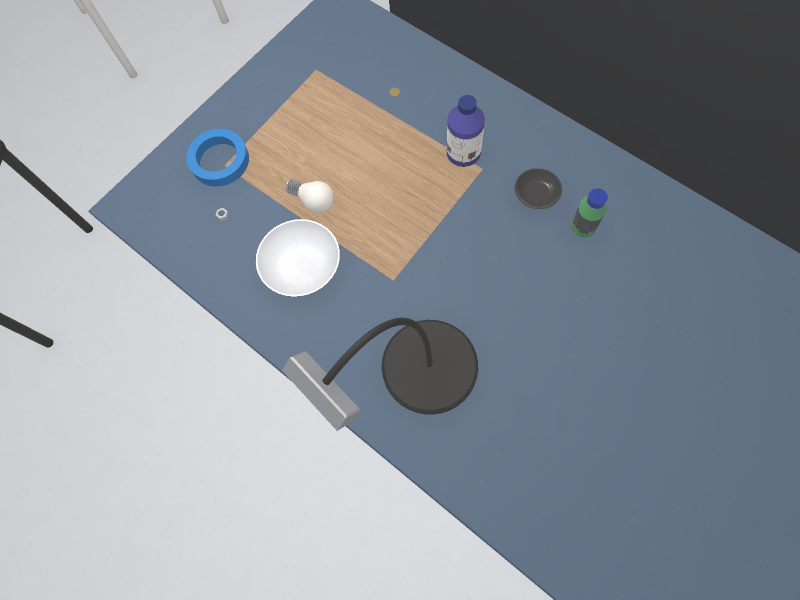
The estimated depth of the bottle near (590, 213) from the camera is 100.9 centimeters.
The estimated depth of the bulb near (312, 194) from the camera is 107.6 centimeters.
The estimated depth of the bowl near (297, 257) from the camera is 109.0 centimeters.
